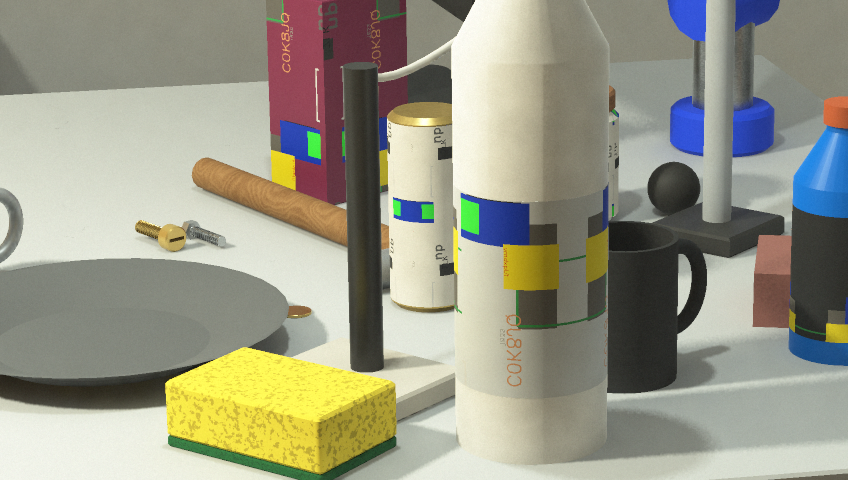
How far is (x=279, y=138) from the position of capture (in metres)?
1.981

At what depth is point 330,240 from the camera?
1.872m

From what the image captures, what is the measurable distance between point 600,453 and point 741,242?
40.1cm

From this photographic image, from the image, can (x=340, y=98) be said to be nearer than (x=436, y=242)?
No

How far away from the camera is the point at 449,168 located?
1.681 meters

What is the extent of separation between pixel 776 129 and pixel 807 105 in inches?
3.59

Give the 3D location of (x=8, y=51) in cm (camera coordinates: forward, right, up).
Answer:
(447.7, -72.9, 33.1)

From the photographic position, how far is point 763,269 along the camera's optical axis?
1.668m

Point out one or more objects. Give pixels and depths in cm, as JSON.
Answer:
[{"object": "mug", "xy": [647, 304], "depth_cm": 154.0}, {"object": "coin", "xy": [299, 311], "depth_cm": 170.9}]

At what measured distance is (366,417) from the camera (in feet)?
4.741

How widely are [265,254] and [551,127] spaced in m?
0.492

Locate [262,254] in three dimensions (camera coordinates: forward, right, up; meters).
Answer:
(1.841, -0.117, -0.010)

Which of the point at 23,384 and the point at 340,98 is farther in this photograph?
the point at 340,98

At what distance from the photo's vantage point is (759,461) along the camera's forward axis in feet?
4.744

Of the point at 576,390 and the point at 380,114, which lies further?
the point at 380,114

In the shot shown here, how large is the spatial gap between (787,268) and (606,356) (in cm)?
25.1

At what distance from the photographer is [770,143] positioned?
2095 millimetres

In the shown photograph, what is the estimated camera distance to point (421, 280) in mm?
1699
